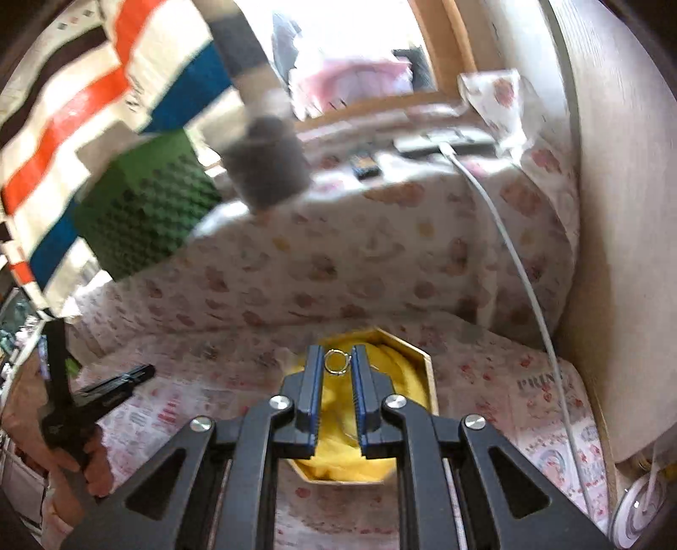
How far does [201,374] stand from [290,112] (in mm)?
316

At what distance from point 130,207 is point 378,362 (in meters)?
0.282

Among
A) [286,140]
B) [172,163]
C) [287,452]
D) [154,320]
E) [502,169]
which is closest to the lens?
[287,452]

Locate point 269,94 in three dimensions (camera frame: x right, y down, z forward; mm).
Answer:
(-58, -164, 173)

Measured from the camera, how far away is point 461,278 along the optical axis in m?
0.236

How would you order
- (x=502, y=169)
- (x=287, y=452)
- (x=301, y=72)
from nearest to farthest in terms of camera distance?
(x=287, y=452)
(x=502, y=169)
(x=301, y=72)

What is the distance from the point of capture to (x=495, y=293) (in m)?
0.211

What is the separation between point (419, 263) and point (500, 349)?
0.396 feet

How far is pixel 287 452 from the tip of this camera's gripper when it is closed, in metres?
0.068

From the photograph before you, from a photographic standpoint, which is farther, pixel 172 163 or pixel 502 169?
pixel 172 163

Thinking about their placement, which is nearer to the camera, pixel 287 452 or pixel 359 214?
pixel 287 452

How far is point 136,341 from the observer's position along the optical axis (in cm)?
39.2

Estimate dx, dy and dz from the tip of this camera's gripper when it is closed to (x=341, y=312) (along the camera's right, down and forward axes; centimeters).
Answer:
(0.4, -0.6, 16.0)

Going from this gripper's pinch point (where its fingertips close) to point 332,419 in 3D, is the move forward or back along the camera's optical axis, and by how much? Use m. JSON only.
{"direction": "forward", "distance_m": 0.054}

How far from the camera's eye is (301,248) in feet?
0.775

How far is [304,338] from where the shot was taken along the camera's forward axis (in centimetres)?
28.6

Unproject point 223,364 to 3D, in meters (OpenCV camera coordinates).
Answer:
(-0.141, 0.098, 0.292)

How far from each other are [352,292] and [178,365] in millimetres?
268

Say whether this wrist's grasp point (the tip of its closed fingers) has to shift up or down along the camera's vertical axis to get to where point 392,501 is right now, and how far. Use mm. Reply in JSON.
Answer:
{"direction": "down", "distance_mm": 115}

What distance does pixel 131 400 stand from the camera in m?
0.270

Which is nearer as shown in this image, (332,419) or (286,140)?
(332,419)

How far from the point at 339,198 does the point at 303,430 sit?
0.176 m

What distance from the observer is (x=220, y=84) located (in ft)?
0.599

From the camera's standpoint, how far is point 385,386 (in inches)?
3.46

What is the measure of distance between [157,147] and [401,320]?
0.338m

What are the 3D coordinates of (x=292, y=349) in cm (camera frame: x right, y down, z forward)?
(-4.9, 7.1, 28.0)

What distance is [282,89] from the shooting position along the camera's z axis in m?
0.187
